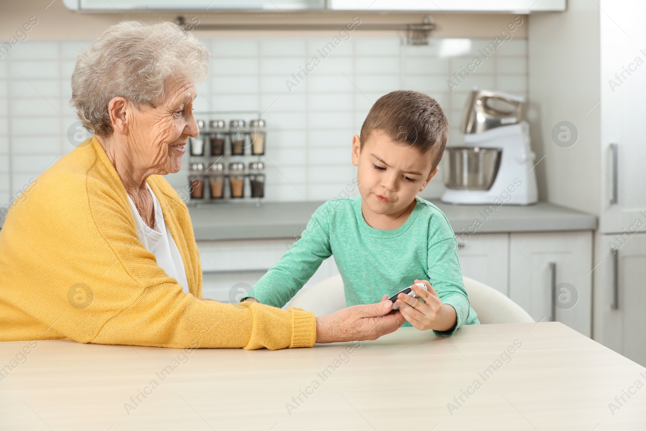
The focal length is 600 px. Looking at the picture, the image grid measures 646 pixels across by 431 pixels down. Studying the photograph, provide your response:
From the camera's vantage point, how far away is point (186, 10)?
7.26 ft

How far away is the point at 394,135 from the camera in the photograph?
1.08m

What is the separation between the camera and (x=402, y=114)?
1089 millimetres

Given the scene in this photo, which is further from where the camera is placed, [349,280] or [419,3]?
[419,3]

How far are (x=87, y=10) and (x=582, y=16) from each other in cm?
181

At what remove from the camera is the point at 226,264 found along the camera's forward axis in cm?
205

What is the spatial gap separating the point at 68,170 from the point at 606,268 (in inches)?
72.6

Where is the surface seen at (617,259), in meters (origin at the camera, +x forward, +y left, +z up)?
(2.10, -1.04, -0.16)

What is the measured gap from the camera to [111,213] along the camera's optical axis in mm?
935

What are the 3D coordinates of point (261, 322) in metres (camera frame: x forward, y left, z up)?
(0.91, 0.09, -0.16)

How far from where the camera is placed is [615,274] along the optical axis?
2109 millimetres

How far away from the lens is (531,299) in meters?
2.17

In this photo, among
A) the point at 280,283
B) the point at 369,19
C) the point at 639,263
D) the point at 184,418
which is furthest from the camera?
the point at 369,19

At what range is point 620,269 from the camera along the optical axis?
6.93 feet

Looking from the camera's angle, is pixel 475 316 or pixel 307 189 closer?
pixel 475 316

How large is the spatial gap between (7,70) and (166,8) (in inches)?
30.5

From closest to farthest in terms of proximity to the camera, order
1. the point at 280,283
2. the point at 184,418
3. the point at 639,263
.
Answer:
the point at 184,418 → the point at 280,283 → the point at 639,263

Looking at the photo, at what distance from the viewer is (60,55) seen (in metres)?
2.45

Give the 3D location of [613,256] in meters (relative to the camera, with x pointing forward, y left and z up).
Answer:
(2.10, -1.03, -0.15)

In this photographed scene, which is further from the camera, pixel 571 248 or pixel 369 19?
pixel 369 19

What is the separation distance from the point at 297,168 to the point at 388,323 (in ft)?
5.67

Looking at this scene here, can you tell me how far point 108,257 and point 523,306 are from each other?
1681 mm

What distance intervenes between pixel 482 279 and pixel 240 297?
4.09 ft
